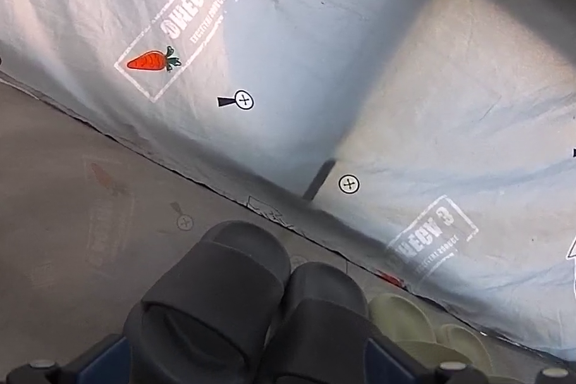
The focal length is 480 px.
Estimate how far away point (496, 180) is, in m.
0.606
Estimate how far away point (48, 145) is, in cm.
54.2
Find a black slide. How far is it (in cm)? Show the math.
Location: (197, 330)
Edge pixels: (146, 294), (265, 335)
Span in the image = sqrt((265 - 146)^2 + (335 - 294)^2) = 126 px
Actual span: about 10.2 cm
Depth = focal length * actual span / span in the image = 480 * 10.2 / 126 = 38.9 cm
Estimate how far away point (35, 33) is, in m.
0.610
